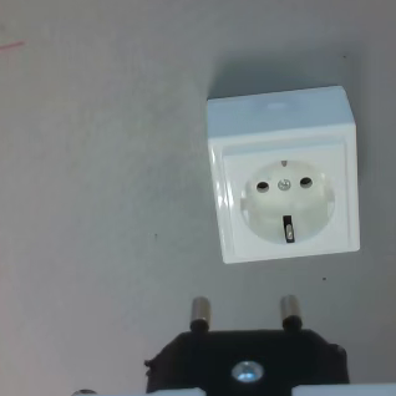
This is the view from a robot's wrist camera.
- By what amount is the socket at (x=284, y=173) deeper than the black plug at (x=248, y=364)? I need it in centimeters. Reply in plain English.
- The socket at (x=284, y=173) is farther by 20.8 cm.
- What's the range from the camera to the grey table at (x=53, y=219)? I need it in centimeters. Reply in plain English.
- It's about 37.7 cm away.
- How far from the point at (x=87, y=329) is the grey table at (x=53, y=219)? I need it in centimeters. Reply in plain English.
- It comes to 6.8 cm.
